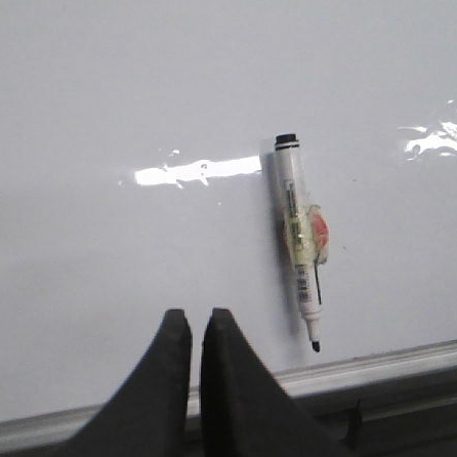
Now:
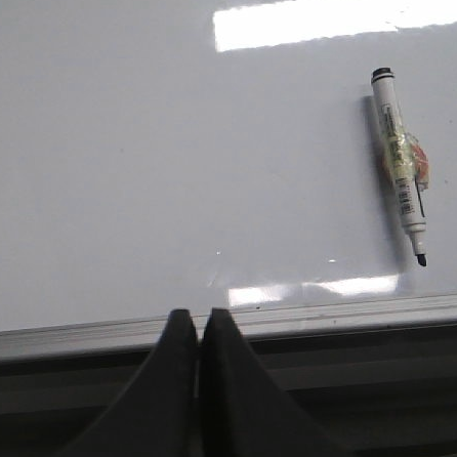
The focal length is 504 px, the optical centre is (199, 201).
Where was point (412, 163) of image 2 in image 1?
[312, 246]
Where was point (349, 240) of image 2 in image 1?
[247, 317]
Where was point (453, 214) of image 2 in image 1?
[348, 282]
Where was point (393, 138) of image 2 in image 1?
[295, 220]
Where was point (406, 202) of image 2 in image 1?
[304, 290]
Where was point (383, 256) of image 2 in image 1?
[279, 335]
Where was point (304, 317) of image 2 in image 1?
hidden
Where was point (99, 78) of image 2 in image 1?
out of view
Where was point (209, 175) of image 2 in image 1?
[94, 256]
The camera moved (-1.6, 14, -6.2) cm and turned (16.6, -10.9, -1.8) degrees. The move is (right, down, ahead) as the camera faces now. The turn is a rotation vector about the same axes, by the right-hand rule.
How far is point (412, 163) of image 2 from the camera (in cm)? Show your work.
In image 1: (312, 246)
Lens distortion: small
With the camera's turn undone = (312, 246) rotated by (-16.6, 10.9, 1.8) degrees = (428, 417)
Shift in y = 417 - 163 = 254 px
Pixels from centre = 417 - 201 = 216 px
Depth = (focal length · move down - pixels from centre · move ahead) / shift = (504 · 14 - 216 · (-6.2)) / 254 = (7056 - (-1339.2)) / 254 = 8395.2 / 254 = 33.1 cm
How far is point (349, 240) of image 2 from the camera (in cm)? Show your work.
In image 1: (247, 317)
Lens distortion: small
With the camera's turn undone = (247, 317) rotated by (-16.6, 10.9, 1.8) degrees = (353, 499)
Shift in y = 499 - 240 = 259 px
Pixels from centre = 499 - 201 = 298 px
Depth = (focal length · move down - pixels from centre · move ahead) / shift = (504 · 14 - 298 · (-6.2)) / 259 = (7056 - (-1847.6)) / 259 = 8903.6 / 259 = 34.4 cm
